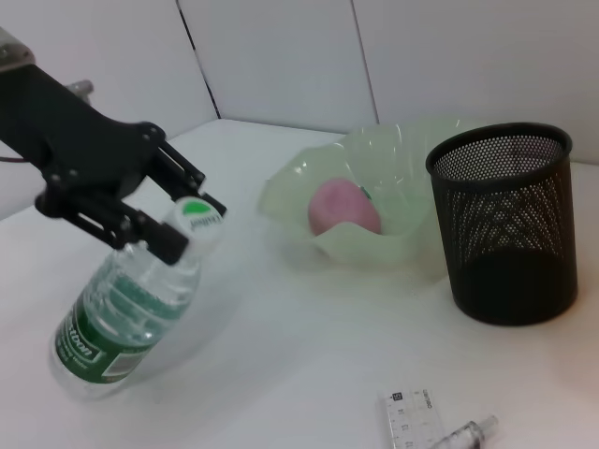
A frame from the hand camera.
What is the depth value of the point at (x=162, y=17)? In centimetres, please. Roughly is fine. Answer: approximately 92 cm
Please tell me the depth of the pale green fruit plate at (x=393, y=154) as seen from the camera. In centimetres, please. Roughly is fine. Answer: approximately 56 cm
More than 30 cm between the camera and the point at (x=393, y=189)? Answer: yep
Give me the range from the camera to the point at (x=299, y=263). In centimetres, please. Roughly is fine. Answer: approximately 50 cm
